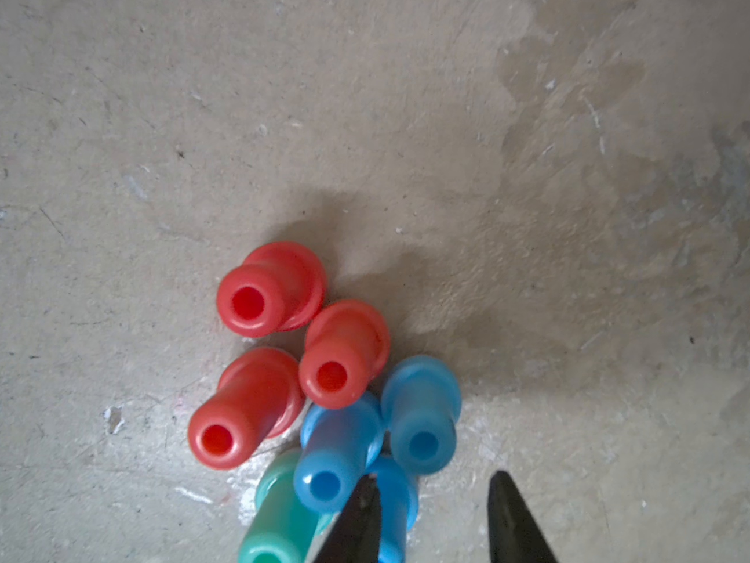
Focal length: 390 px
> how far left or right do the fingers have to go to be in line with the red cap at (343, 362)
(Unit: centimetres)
Seen from the wrist camera, the red cap at (343, 362) is offset from the fingertips by 2.3 cm left.
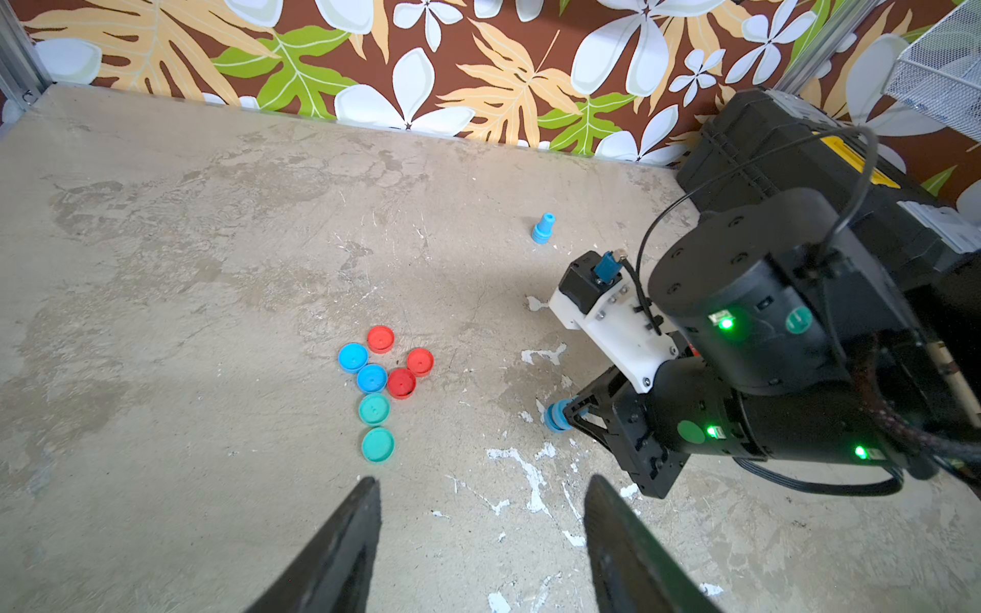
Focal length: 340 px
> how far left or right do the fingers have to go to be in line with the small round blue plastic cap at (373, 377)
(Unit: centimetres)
Seen from the wrist camera, the small round blue plastic cap at (373, 377) is offset from the fingertips by 10.4 cm left.
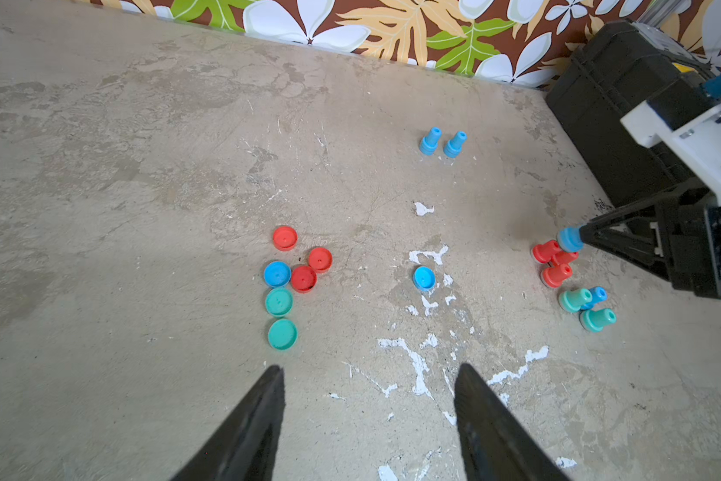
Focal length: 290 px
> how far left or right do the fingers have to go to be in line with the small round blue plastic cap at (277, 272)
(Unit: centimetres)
Seen from the wrist camera, the small round blue plastic cap at (277, 272) is offset from the fingertips by 9.8 cm left.
